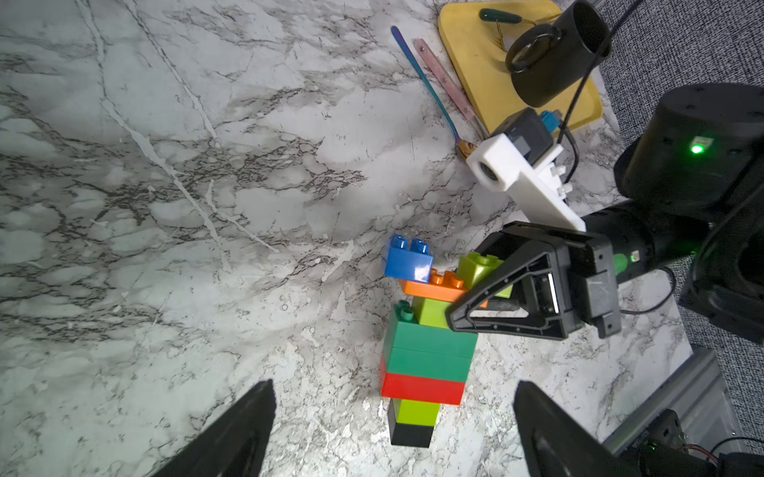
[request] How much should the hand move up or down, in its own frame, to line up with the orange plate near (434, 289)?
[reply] down 2.0 centimetres
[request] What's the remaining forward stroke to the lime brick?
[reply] approximately 9.3 centimetres
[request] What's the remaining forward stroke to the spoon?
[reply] approximately 31.5 centimetres
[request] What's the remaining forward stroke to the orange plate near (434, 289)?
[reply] approximately 8.7 centimetres
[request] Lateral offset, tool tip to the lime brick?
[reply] right 6.1 centimetres
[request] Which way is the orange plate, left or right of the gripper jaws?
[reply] right
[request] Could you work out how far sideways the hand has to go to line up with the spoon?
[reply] right 4.5 centimetres
